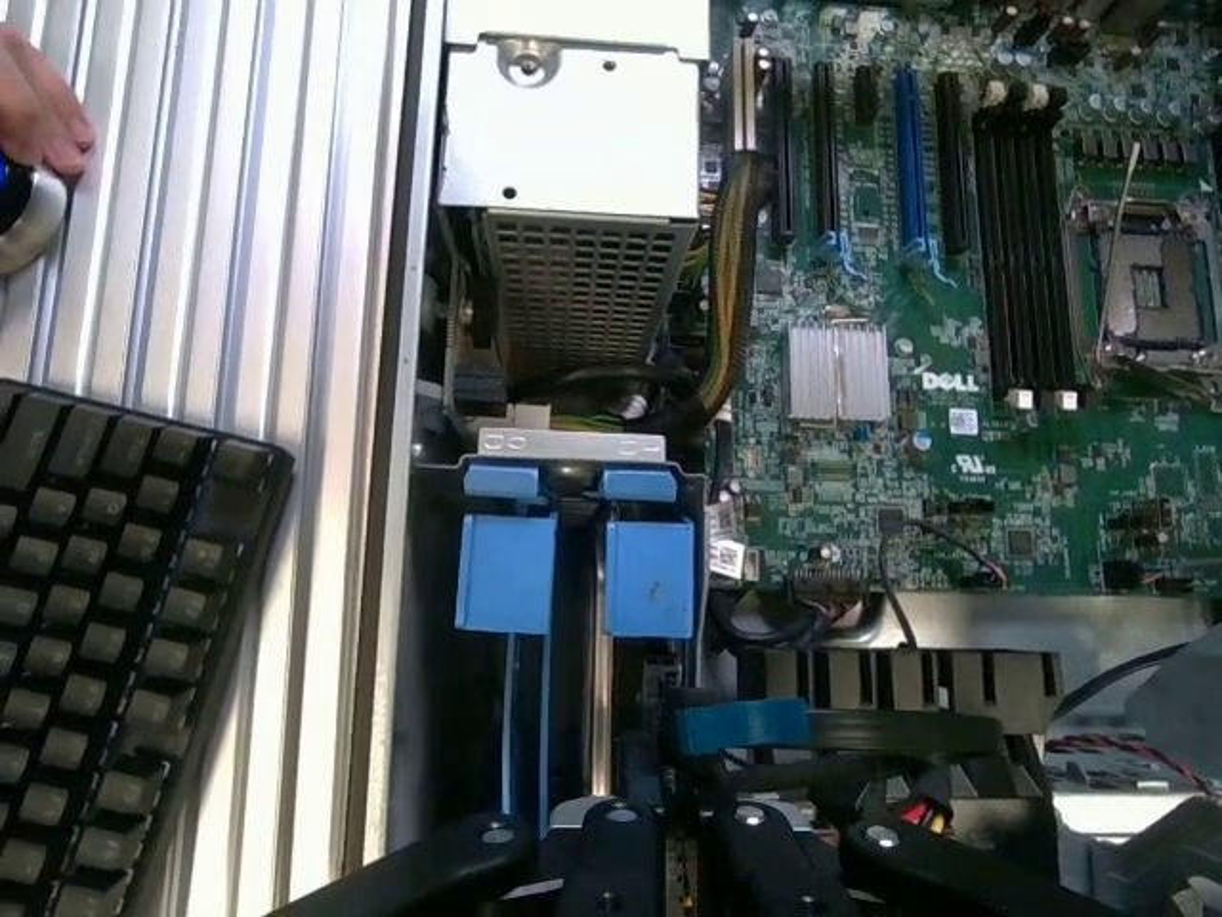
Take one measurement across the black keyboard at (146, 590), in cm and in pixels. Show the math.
Real size ~ 16.9 cm
Edges: (146, 415), (146, 864)
Apparent size = 864 - 415 = 449 px
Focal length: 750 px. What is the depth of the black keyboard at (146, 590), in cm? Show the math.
Depth = focal length * real size / apparent size = 750 * 16.9 / 449 = 28.2 cm
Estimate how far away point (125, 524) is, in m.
0.288
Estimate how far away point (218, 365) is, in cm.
33.5
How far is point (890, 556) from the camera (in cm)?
31.6
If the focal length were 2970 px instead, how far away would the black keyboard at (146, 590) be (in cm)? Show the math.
Depth = focal length * real size / apparent size = 2970 * 16.9 / 449 = 111.8 cm
